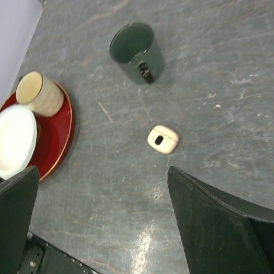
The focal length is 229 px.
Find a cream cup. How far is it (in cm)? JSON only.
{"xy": [39, 94], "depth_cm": 51.2}
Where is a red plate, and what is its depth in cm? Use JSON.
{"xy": [59, 136], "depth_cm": 56.1}
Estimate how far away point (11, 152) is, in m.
0.606
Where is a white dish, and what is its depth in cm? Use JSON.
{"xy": [9, 140], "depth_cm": 62.3}
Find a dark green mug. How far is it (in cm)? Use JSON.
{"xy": [136, 49], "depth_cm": 47.9}
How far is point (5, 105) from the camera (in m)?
0.667
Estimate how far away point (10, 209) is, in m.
0.105
